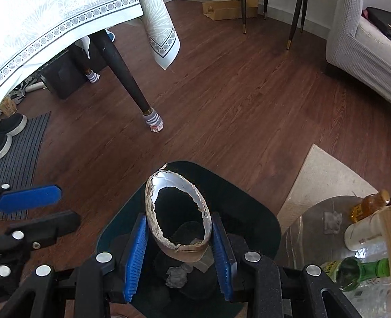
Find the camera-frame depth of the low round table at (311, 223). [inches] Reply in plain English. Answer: The camera's distance to the low round table at (311, 223) comes out to 15.8 in.
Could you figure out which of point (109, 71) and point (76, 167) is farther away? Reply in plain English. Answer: Seen from the camera, of point (109, 71) and point (76, 167) the further one is point (109, 71).
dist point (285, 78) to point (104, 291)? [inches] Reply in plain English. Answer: The vector from point (285, 78) to point (104, 291) has a length of 40.2 in.
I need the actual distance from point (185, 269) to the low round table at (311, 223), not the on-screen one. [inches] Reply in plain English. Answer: Taking depth into account, point (185, 269) and the low round table at (311, 223) are 12.5 in apart.
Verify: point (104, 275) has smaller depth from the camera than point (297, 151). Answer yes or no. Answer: yes
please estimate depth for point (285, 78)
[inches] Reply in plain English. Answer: The distance between the lens and point (285, 78) is 34.1 in.
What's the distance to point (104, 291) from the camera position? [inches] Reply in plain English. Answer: The range from the camera to point (104, 291) is 2.3 in.
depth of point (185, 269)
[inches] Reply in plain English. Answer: The photo places point (185, 269) at a depth of 18.2 in.
